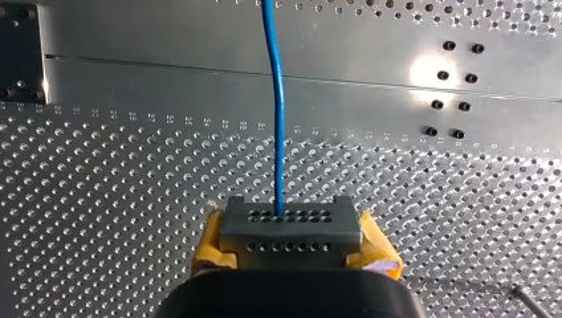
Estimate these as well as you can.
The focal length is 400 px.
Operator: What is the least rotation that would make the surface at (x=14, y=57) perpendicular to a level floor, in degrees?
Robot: 88
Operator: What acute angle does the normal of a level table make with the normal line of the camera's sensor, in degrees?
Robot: 16
